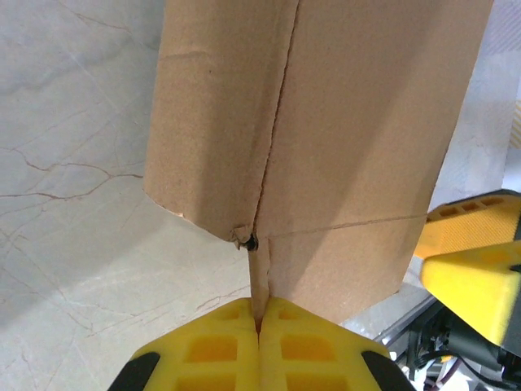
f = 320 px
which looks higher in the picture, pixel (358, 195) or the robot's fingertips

pixel (358, 195)

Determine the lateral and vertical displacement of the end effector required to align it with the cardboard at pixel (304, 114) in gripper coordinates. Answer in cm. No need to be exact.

1 cm right, 6 cm up

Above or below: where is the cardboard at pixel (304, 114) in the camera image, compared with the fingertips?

above

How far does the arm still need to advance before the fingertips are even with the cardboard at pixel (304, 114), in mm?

8 mm

